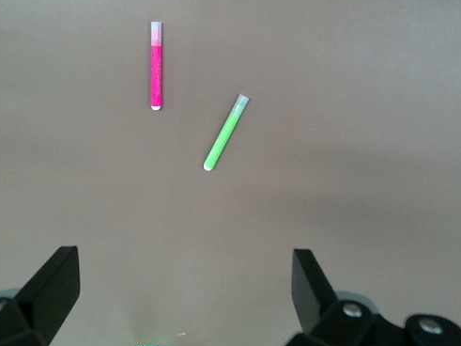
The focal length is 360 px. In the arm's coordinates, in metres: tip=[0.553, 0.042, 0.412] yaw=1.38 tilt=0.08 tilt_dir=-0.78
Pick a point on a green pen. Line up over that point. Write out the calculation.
Green pen: pixel (222, 138)
Spot straight below the gripper: (215, 115)
Error right in the picture ≈ 0.010 m
Error up in the picture ≈ -0.036 m
Picture right, in the arm's axes = (cos(yaw), sin(yaw)) = (cos(1.38), sin(1.38)) = (0.190, 0.982)
Picture up, in the arm's axes = (-sin(yaw), cos(yaw)) = (-0.982, 0.190)
Move = error right * picture right + error up * picture up = 0.010 * (0.190, 0.982) + (-0.036) * (-0.982, 0.190) = (0.037, 0.003) m
New position = tip + move = (0.553, 0.042) + (0.037, 0.003) = (0.590, 0.045) m
Length of the move = sqrt(0.037^2 + 0.003^2) = 0.037 m
Lined up before moving (within 0.02 m)? 0.037 >= 0.02, so no
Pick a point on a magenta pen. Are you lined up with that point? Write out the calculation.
Magenta pen: pixel (156, 25)
Spot straight below the gripper: (215, 115)
Error right in the picture ≈ -0.086 m
Error up in the picture ≈ 0.136 m
Picture right, in the arm's axes = (cos(yaw), sin(yaw)) = (cos(1.38), sin(1.38)) = (0.190, 0.982)
Picture up, in the arm's axes = (-sin(yaw), cos(yaw)) = (-0.982, 0.190)
Move = error right * picture right + error up * picture up = -0.086 * (0.190, 0.982) + 0.136 * (-0.982, 0.190) = (-0.150, -0.059) m
New position = tip + move = (0.553, 0.042) + (-0.150, -0.059) = (0.403, -0.017) m
Length of the move = sqrt((-0.150)^2 + (-0.059)^2) = 0.161 m
Lined up (within 0.02 m)? 0.161 >= 0.02, so no
